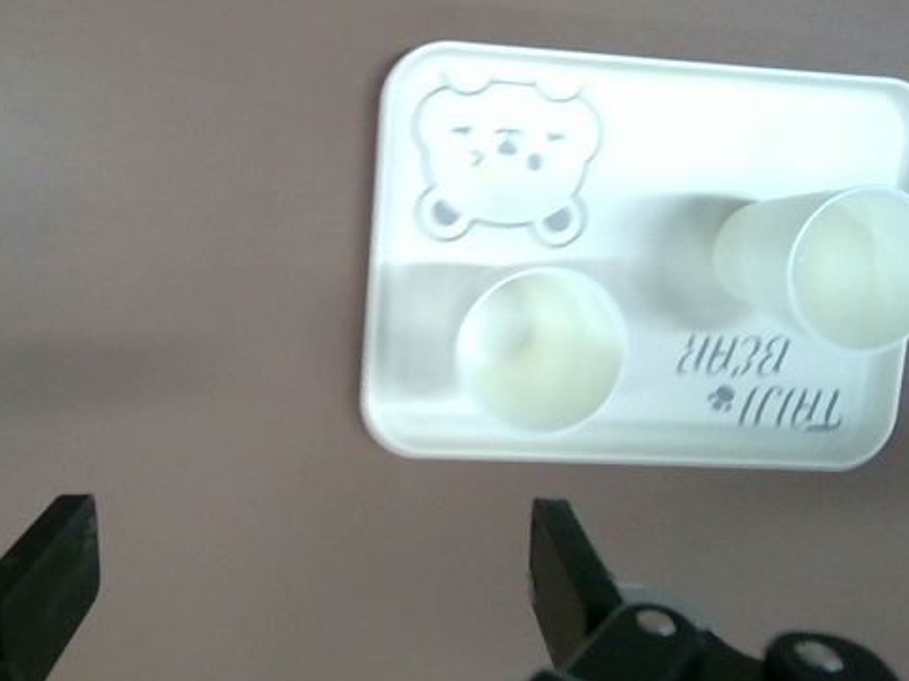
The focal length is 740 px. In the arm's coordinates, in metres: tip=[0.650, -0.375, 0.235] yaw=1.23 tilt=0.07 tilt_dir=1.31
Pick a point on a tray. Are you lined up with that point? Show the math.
Tray: pixel (658, 136)
Spot straight below the gripper: (309, 338)
Error right in the picture: about 0.194 m
Error up in the picture: about 0.107 m
Picture right, in the arm's axes = (cos(yaw), sin(yaw)) = (cos(1.23), sin(1.23)) = (0.334, 0.942)
Picture up, in the arm's axes = (-sin(yaw), cos(yaw)) = (-0.942, 0.334)
Move = error right * picture right + error up * picture up = 0.194 * (0.334, 0.942) + 0.107 * (-0.942, 0.334) = (-0.036, 0.218) m
New position = tip + move = (0.650, -0.375) + (-0.036, 0.218) = (0.614, -0.157) m
Distance to move = sqrt((-0.036)^2 + 0.218^2) = 0.221 m
Lined up (within 0.02 m)? 0.221 >= 0.02, so no
